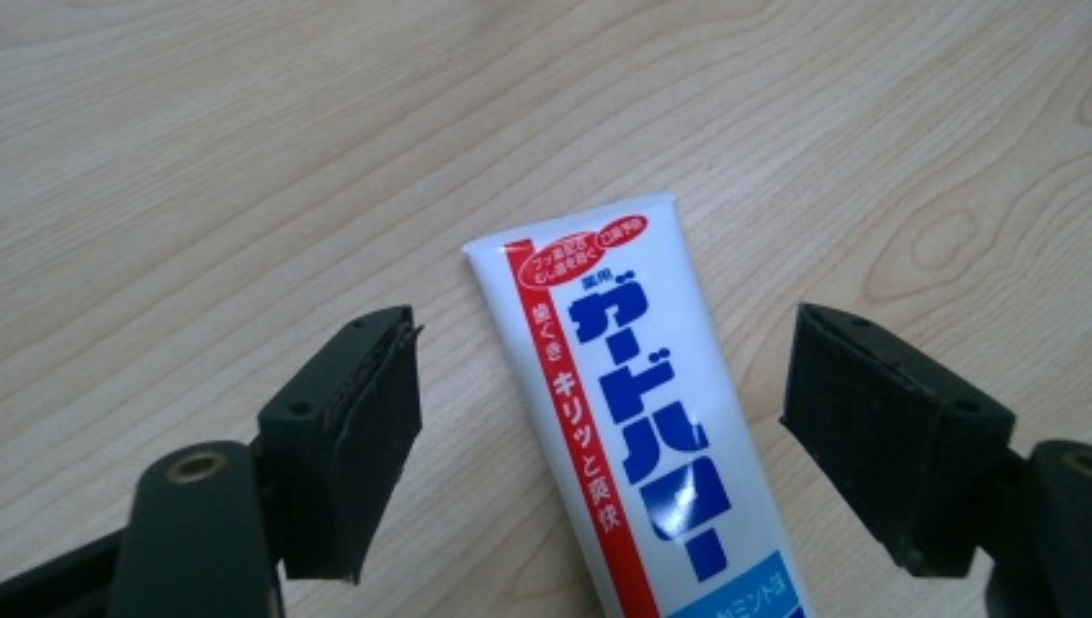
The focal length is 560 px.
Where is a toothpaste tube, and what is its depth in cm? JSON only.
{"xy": [585, 276], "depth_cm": 14.5}
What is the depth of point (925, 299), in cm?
16.0
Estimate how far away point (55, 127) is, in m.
0.173
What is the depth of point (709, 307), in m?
0.159
